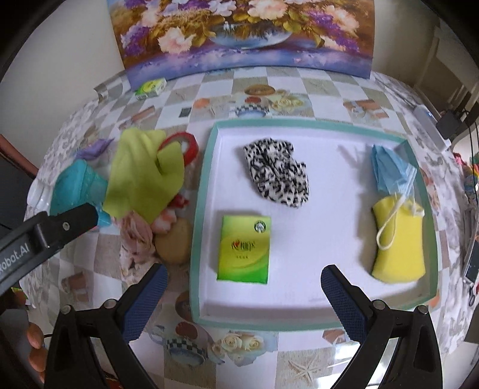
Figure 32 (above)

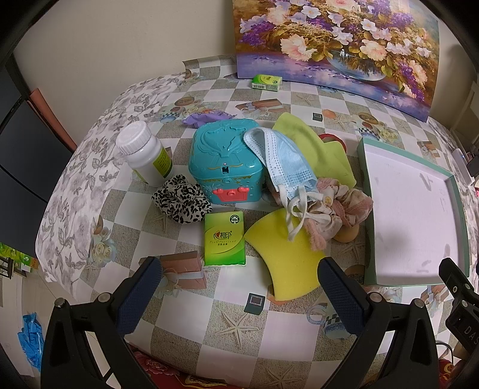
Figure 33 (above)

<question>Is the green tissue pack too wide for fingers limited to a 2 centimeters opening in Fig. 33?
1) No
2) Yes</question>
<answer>2)</answer>
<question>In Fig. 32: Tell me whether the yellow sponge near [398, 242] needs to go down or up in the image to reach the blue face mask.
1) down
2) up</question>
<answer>2)</answer>
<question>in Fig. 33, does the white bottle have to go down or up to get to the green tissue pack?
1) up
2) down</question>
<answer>2)</answer>
